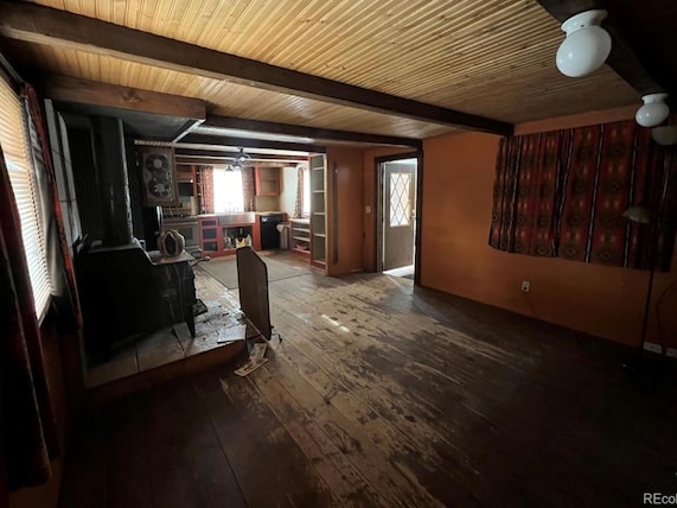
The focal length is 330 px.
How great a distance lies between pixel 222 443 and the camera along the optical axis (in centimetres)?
182

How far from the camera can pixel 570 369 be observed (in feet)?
8.33

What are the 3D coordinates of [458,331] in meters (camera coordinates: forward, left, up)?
(3.22, -1.18, -0.76)

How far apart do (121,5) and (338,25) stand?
861 mm

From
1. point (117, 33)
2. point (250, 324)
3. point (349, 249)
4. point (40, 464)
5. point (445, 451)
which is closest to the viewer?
point (40, 464)

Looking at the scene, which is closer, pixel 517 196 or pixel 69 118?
pixel 69 118

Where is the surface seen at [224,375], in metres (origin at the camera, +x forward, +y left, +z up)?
(2.50, 0.87, -0.93)

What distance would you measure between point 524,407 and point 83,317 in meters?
3.09

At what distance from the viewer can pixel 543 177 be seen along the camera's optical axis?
10.6 feet

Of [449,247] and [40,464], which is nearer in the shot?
[40,464]

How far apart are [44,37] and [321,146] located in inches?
156

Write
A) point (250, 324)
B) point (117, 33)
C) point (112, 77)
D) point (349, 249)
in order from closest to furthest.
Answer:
point (117, 33)
point (112, 77)
point (250, 324)
point (349, 249)

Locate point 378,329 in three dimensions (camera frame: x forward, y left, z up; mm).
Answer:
(3302, -408, -760)

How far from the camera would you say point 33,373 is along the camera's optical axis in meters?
0.92

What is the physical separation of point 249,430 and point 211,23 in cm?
209

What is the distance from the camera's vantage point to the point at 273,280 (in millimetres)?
5182

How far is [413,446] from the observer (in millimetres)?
1785

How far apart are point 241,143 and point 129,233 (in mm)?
2100

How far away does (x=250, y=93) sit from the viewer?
239cm

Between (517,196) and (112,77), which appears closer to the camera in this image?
(112,77)

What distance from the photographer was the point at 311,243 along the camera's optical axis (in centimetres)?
623

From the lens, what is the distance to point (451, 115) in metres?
2.90

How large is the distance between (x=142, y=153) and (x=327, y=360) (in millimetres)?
2897
